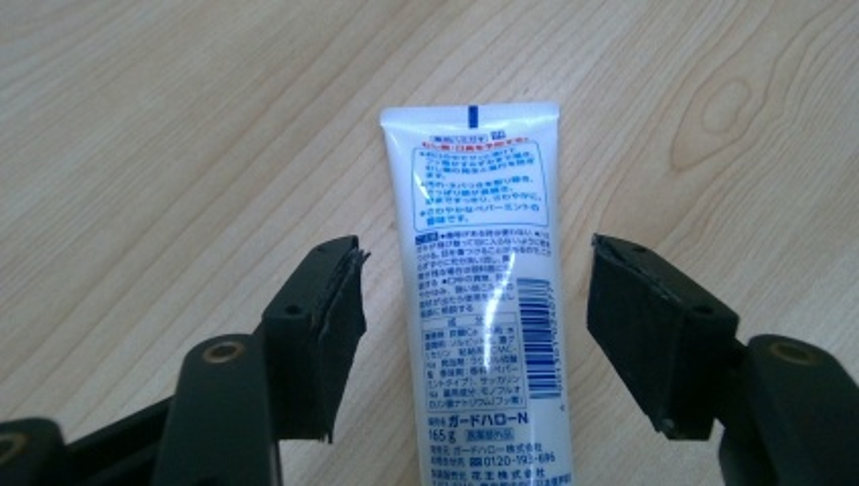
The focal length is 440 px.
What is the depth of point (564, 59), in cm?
16.2
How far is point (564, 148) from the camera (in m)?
0.156
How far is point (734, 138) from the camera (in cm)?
15.4
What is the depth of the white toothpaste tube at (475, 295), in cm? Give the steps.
Actual span: about 4.3 cm
Opposite edges: (411, 298), (561, 292)
Span in the image = sqrt((561 - 411)^2 + (298 - 292)^2) = 150 px
Distance = focal length * actual span / span in the image = 440 * 4.3 / 150 = 12.6 cm
